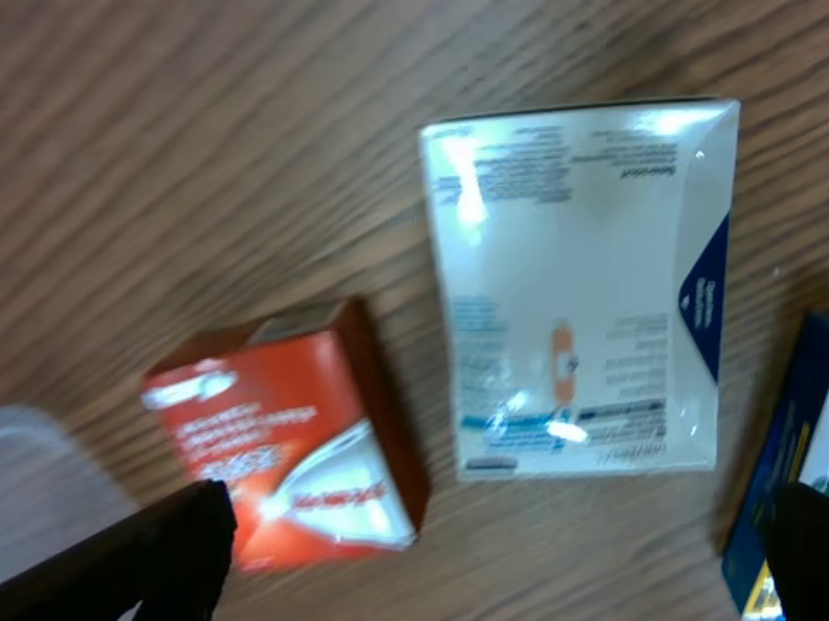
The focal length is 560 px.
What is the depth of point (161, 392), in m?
0.181
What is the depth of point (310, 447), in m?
0.187
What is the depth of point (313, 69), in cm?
17.6
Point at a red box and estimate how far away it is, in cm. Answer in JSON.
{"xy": [272, 397], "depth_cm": 18.2}
